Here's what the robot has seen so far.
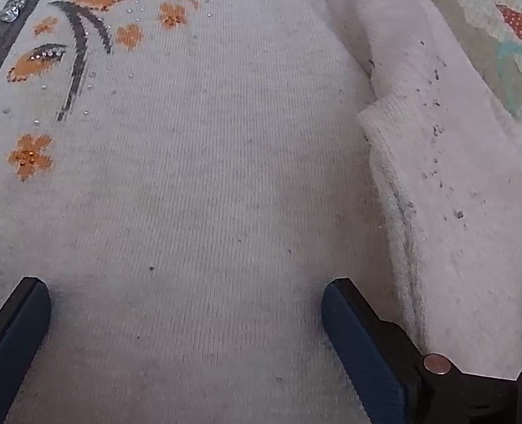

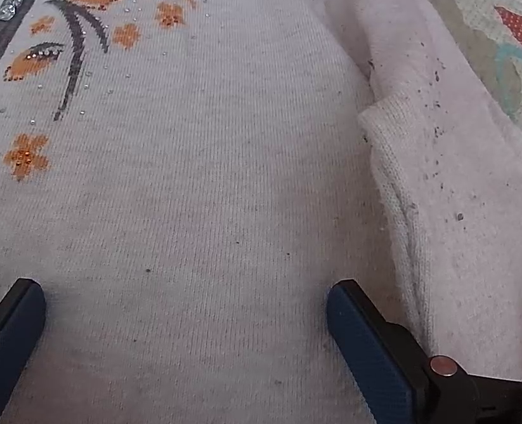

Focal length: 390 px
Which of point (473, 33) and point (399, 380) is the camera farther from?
point (473, 33)
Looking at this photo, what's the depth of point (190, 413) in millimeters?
approximately 99 millimeters
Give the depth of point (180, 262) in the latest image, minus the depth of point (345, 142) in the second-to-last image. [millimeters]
-28 millimeters
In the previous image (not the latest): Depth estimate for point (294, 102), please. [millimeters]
approximately 152 millimeters
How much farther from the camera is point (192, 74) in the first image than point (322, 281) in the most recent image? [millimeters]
29 millimeters
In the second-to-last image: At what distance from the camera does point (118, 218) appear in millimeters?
approximately 121 millimeters
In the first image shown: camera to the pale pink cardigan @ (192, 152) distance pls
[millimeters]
approximately 136 millimeters
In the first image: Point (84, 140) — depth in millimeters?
approximately 132 millimeters
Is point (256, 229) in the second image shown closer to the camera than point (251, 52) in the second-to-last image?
yes
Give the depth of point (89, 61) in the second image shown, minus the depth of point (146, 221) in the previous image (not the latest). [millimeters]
24 millimeters
